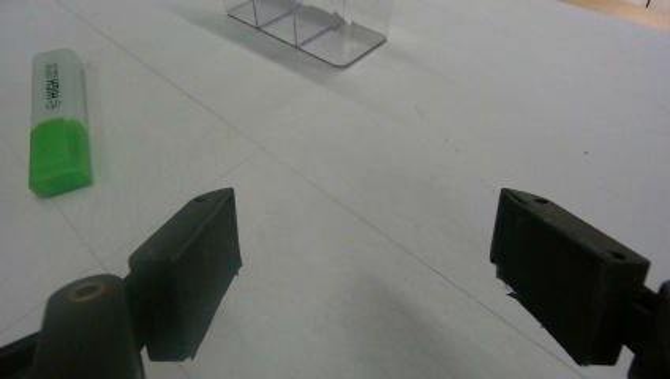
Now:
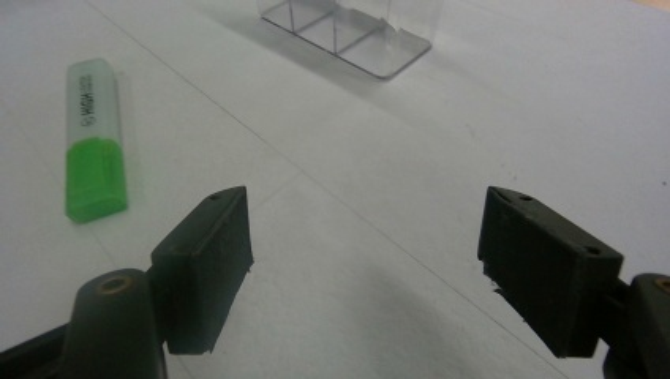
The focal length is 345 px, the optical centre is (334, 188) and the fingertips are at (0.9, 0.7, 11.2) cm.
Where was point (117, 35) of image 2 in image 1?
[85, 30]
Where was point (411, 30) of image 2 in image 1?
[366, 25]
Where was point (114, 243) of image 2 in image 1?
[78, 214]
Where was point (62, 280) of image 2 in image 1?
[24, 249]
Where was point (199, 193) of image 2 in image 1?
[164, 169]
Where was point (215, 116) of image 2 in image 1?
[180, 101]
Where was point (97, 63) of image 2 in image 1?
[63, 53]
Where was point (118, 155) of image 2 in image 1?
[83, 135]
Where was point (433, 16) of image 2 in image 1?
[387, 13]
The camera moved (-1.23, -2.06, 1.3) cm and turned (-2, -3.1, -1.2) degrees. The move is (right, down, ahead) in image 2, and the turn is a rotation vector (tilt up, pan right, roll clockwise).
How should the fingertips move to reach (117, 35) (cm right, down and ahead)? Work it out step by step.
In image 1: (85, 30)
Lens distortion: small
Corrected for the turn = (85, 30) rotated by (2, 3.1, 1.2) degrees = (112, 16)
Parallax in y = 16 − 35 = -19 px
Pixels from centre = 16 − 188 = -172 px
Depth = (focal length × move down − pixels from centre × move ahead) / parallax = (345 × (-2.06) − (-172) × 1.3) / (-19) = (-710.7 − (-223.6)) / (-19) = -487.1 / (-19) = 25.6 cm
Right of the camera ≈ -16.3 cm
Down from the camera ≈ -11.5 cm
Offset = (right, down, depth) − fingertips = (-16.3, -11.5, 25.6) − (0.9, 0.7, 11.2) = (-17.2, -12.2, 14.4) cm
Would closing now pinch that exact spot? no
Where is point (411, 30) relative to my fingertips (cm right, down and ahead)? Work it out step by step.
In image 1: (366, 25)
Lens distortion: small
Corrected for the turn = (366, 25) rotated by (2, 3.1, 1.2) degrees = (389, 10)
Parallax in x = 389 − 411 = -22 px
Pixels from centre = 389 − 334 = 55 px
Depth = (focal length × move right − pixels from centre × move ahead) / parallax = (345 × (-1.23) − 55 × 1.3) / (-22) = (-424.35 − 71.5) / (-22) = -495.85 / (-22) = 22.5 cm
Right of the camera = (x − centre x) × depth / focal length = (411 − 334) × 22.5 / 345 = 5.0 cm
Down from the camera = (y − centre y) × depth / focal length = (30 − 188) × 22.5 / 345 = -10.3 cm
Offset = (right, down, depth) − fingertips = (5.0, -10.3, 22.5) − (0.9, 0.7, 11.2) = (4.1, -11.0, 11.3) cm
Would closing now pinch that exact spot? no
